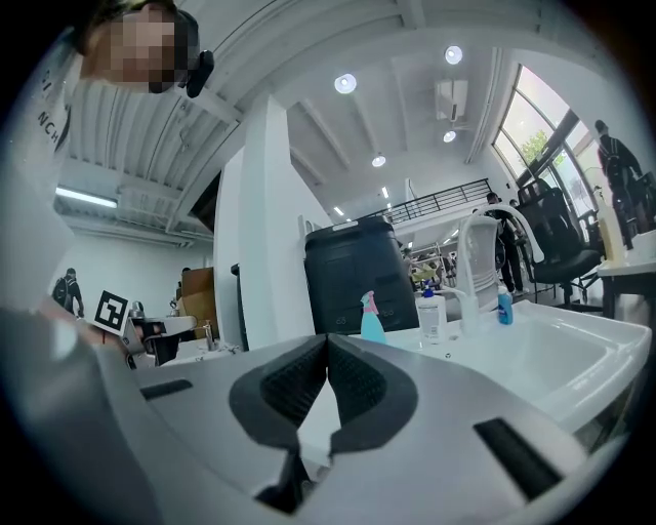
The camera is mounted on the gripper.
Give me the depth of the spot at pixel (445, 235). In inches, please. approximately 190.7 inches
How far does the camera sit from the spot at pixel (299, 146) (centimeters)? approximately 405.6 centimeters
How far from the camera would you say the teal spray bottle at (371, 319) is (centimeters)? approximately 47.3 centimeters
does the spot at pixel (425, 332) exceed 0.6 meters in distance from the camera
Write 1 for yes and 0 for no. 0
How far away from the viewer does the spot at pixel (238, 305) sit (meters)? approximately 1.135 meters
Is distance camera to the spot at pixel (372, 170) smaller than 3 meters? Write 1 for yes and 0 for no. 0
